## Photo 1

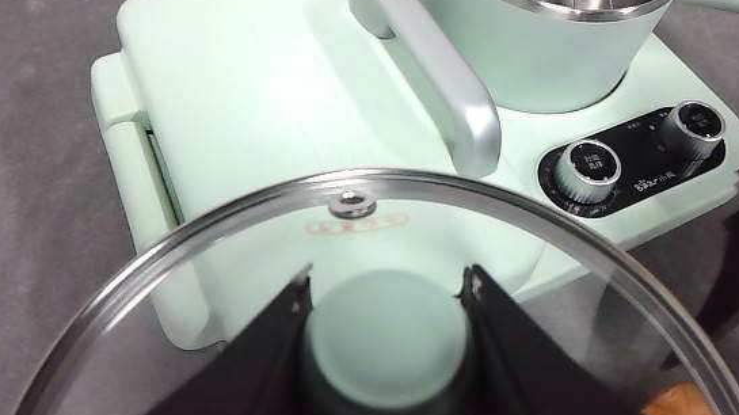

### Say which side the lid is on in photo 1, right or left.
Left.

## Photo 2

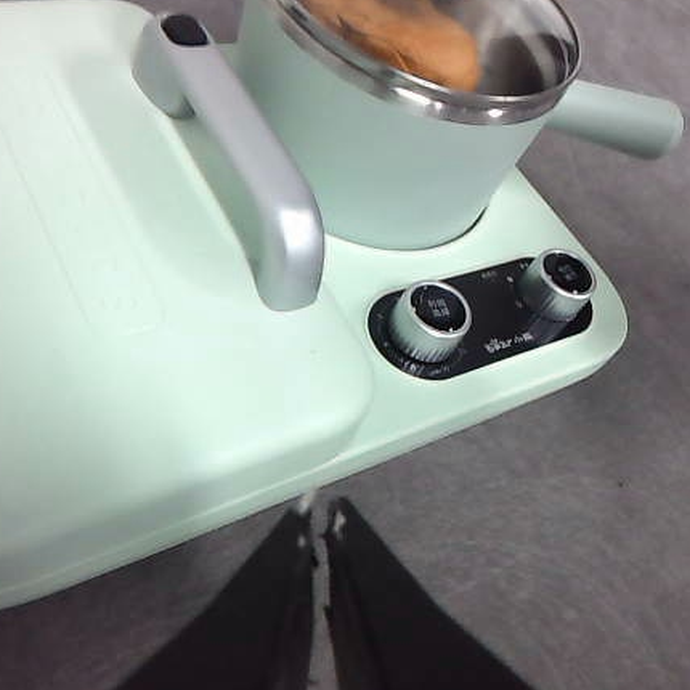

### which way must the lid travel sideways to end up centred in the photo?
Left.

